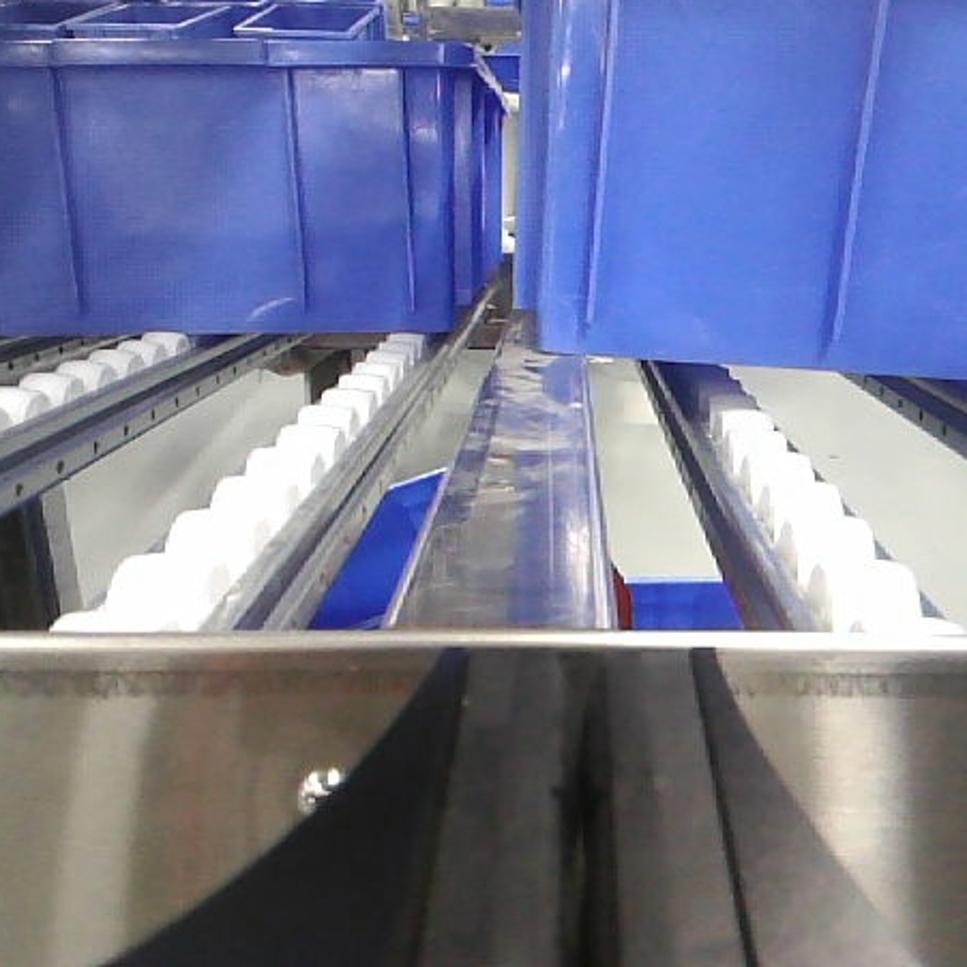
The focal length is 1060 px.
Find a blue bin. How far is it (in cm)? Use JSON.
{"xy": [258, 185], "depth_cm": 62.6}
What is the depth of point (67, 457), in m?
0.49
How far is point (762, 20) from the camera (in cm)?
39.6
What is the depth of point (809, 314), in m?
0.44
